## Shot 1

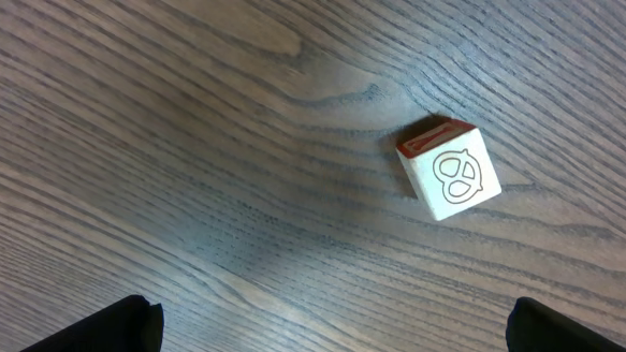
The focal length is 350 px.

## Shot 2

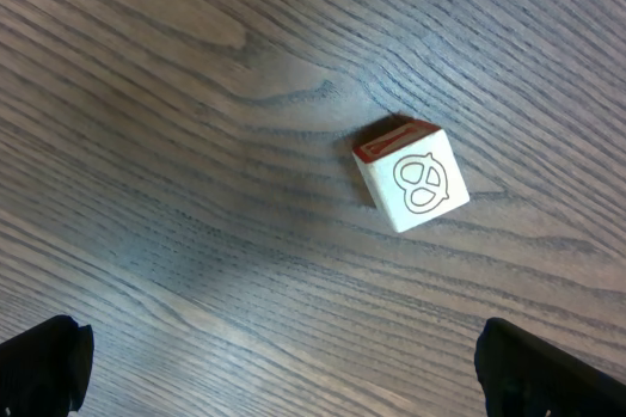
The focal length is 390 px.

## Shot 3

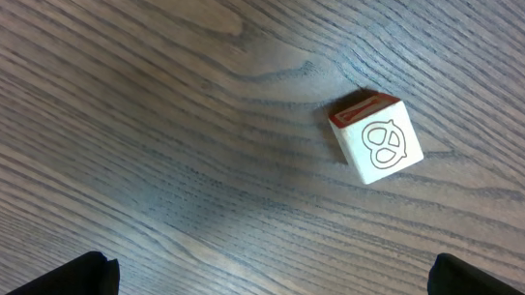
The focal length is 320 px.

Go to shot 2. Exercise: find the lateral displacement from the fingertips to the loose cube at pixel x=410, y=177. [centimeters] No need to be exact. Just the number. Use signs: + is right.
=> +5
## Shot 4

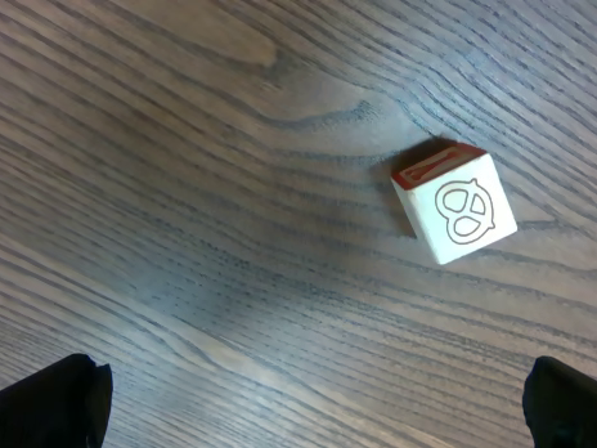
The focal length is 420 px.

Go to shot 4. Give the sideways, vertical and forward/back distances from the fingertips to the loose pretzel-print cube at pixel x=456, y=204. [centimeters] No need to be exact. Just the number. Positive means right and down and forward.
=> (+5, -2, +6)
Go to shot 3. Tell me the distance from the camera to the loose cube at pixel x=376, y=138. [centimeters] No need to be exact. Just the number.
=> 14
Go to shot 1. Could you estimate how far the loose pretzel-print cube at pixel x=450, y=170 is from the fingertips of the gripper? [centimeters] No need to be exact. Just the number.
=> 8
